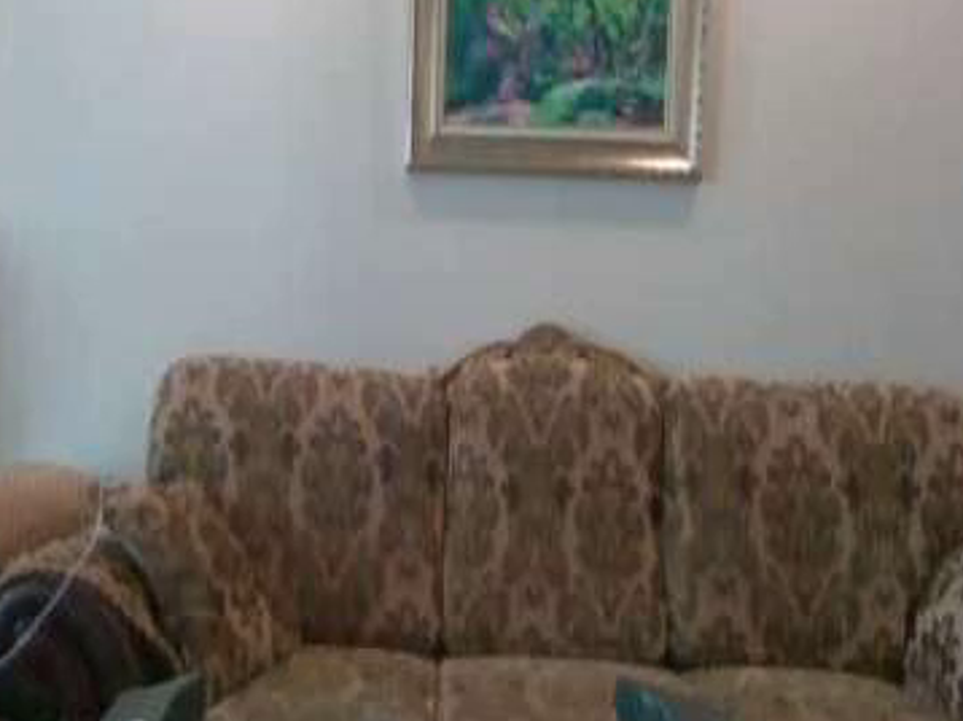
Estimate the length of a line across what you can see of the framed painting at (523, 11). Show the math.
Physical size ≈ 77.1 cm
Opposite edges: (414, 8), (704, 16)
Apparent size = √((704 − 414)² + (16 − 8)²) = 290 px
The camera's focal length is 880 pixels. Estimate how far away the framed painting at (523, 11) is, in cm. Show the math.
Distance from the camera = focal length × physical size ÷ apparent size = 880 × 77.1 ÷ 290 = 234.0 cm
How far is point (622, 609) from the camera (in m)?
2.015
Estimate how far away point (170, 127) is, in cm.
244.3
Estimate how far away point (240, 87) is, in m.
2.425
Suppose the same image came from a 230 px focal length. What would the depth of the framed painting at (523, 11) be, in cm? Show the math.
Distance from the camera = focal length × physical size ÷ apparent size = 230 × 77.1 ÷ 290 = 61.1 cm
